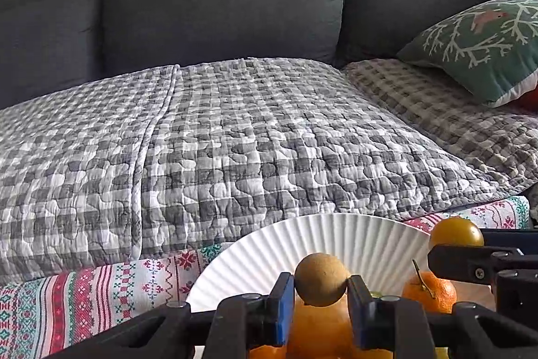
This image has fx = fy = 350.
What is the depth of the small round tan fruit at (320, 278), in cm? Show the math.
True size ≈ 2.4 cm
Opposite edges: (314, 306), (327, 254)
Apparent size = √((327 − 314)² + (306 − 254)²) = 54 px
Distance = focal length × true size ÷ apparent size = 350 × 2.4 ÷ 54 = 15.6 cm
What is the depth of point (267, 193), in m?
0.32
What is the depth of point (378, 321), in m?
0.10
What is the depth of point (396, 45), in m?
0.76
